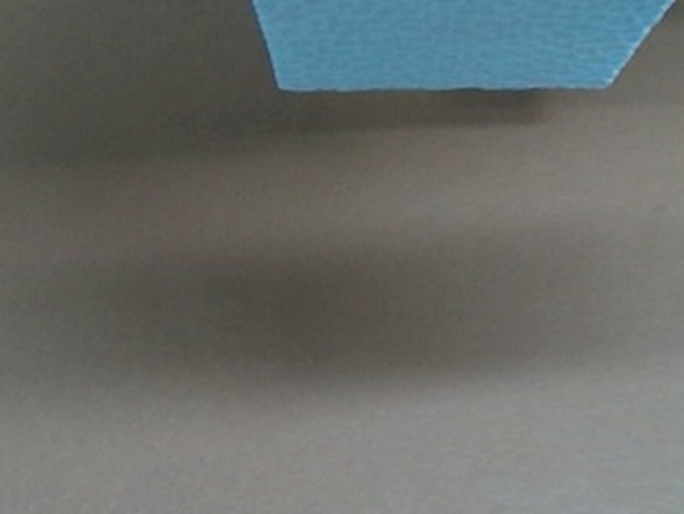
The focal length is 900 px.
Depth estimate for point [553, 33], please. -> The depth is 125 millimeters.
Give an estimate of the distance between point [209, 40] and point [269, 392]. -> Roughly 81 millimeters.
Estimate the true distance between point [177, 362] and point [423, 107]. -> The distance is about 75 millimeters.
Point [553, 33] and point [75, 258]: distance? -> ~115 millimeters
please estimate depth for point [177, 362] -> Close to 185 millimeters.
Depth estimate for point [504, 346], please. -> It's 179 millimeters away.
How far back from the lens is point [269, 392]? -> Its depth is about 181 millimeters.
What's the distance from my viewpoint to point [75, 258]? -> The depth is 193 millimeters.
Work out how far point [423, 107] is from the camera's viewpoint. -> Maybe 194 millimeters.
